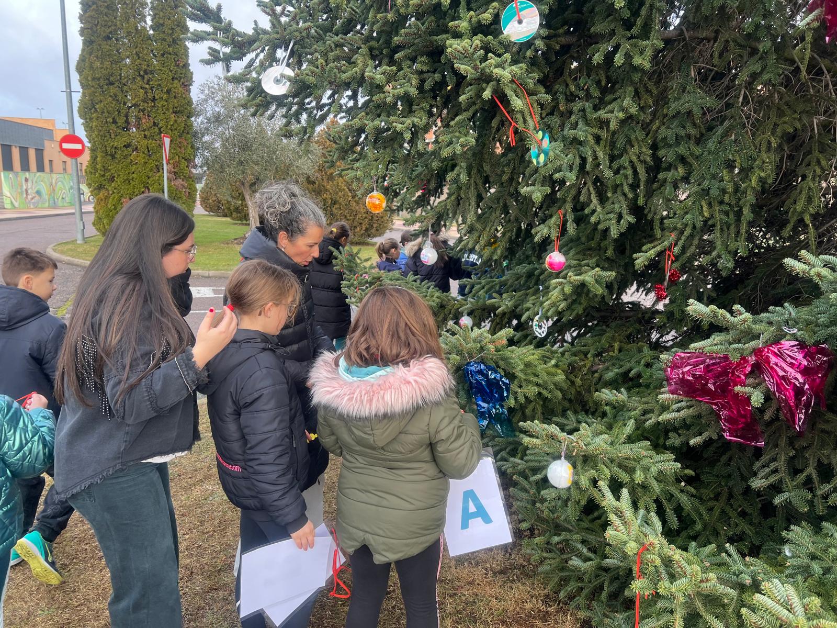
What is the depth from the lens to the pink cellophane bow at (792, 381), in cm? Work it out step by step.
Edges: (798, 341), (799, 433)
Physical size across the line of sight ≈ 28.4 cm
Apparent size = √((799 - 798)² + (433 - 341)²) = 92 px
Focal length ≈ 520 px
Depth = focal length · physical size / apparent size = 520 · 28.4 / 92 = 160.5 cm
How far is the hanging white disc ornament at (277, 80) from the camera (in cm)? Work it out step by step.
Edges: (260, 77), (293, 77)
Physical size across the line of sight ≈ 15.3 cm
Apparent size = 293 - 260 = 33 px
Depth = focal length · physical size / apparent size = 520 · 15.3 / 33 = 241.1 cm
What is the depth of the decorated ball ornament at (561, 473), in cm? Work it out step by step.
Edges: (562, 458), (562, 488)
Physical size across the line of sight ≈ 11.1 cm
Apparent size = 488 - 458 = 30 px
Depth = focal length · physical size / apparent size = 520 · 11.1 / 30 = 192.4 cm
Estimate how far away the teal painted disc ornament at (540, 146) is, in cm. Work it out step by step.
Edges: (546, 132), (535, 165)
Physical size across the line of sight ≈ 16.6 cm
Apparent size = √((546 - 535)² + (165 - 132)²) = 35 px
Depth = focal length · physical size / apparent size = 520 · 16.6 / 35 = 246.6 cm
